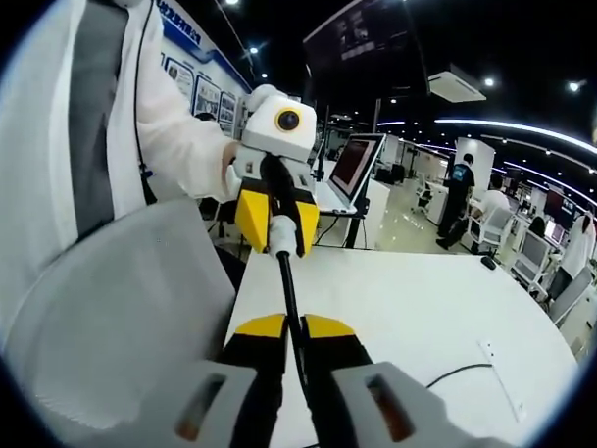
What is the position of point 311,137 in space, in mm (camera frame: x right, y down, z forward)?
(13, -91, 204)

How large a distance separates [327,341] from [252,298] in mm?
376

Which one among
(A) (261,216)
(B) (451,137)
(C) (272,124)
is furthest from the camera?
(B) (451,137)

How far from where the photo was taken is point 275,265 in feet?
1.806

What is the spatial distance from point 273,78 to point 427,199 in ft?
13.957

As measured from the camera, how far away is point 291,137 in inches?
7.87

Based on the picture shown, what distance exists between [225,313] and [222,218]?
49.50 inches

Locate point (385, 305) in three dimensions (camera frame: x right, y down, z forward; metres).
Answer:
(0.211, 0.196, 0.440)

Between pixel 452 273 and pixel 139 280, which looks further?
pixel 452 273

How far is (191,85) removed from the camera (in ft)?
6.081

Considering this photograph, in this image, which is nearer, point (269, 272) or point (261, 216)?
point (261, 216)

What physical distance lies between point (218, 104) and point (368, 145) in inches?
118.28

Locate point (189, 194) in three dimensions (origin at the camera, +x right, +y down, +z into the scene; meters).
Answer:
(-0.185, -0.050, 0.315)

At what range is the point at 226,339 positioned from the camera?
1.018 ft

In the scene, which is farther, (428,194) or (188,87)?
(428,194)

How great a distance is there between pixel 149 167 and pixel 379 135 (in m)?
0.583

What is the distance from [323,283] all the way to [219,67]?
3352 mm

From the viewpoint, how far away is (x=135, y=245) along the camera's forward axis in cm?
21.4

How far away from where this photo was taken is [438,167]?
461.8cm

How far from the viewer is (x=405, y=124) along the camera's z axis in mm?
4772

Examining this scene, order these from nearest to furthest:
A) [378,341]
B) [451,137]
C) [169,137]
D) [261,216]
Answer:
1. [261,216]
2. [169,137]
3. [378,341]
4. [451,137]

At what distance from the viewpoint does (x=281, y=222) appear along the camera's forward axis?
0.460 feet

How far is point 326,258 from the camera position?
2.023 feet
